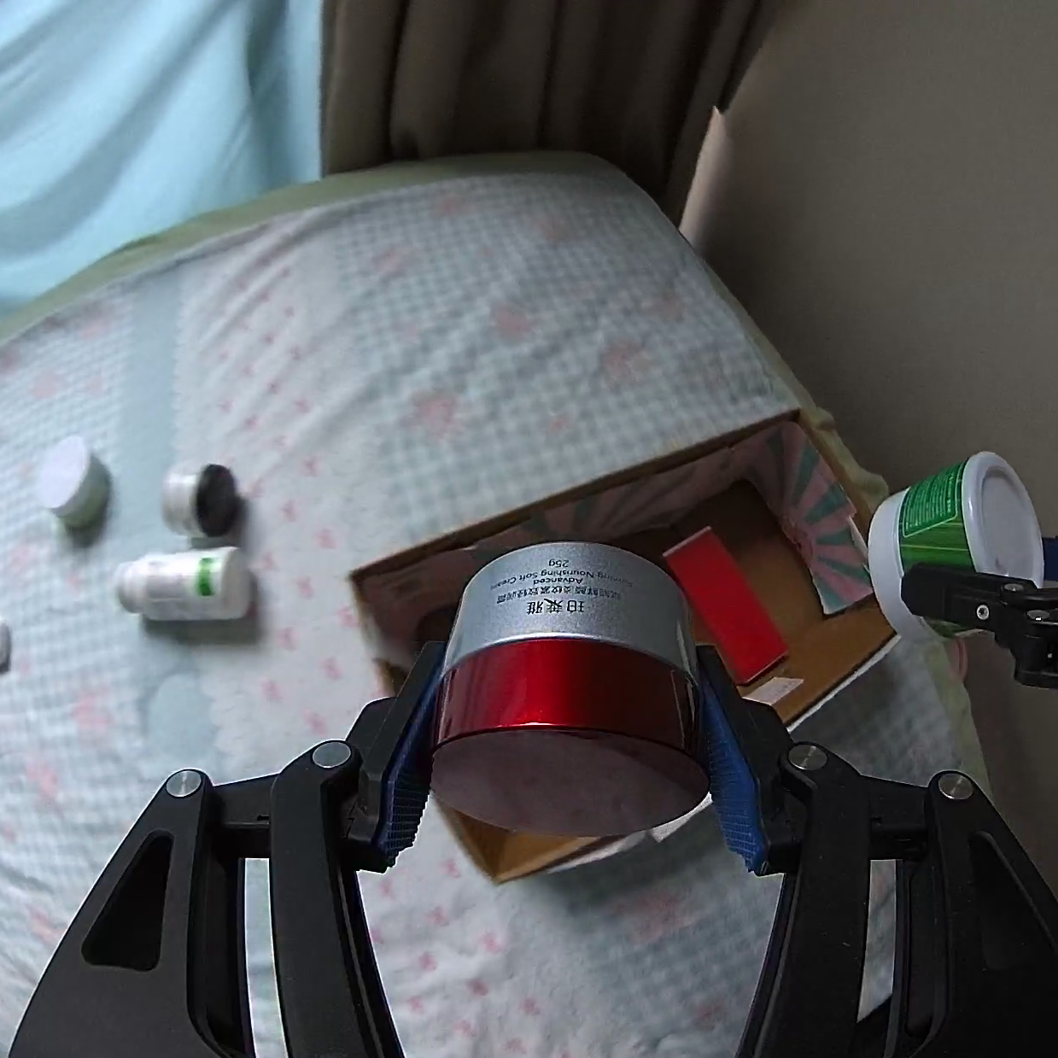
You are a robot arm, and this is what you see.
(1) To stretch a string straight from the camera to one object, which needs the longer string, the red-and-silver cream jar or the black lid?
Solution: the black lid
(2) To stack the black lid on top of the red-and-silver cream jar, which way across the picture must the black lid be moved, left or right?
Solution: right
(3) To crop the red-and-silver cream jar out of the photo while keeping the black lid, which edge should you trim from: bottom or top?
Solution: bottom
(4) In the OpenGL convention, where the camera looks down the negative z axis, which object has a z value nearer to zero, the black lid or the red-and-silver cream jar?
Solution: the red-and-silver cream jar
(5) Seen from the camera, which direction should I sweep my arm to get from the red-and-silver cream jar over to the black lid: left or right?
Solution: left
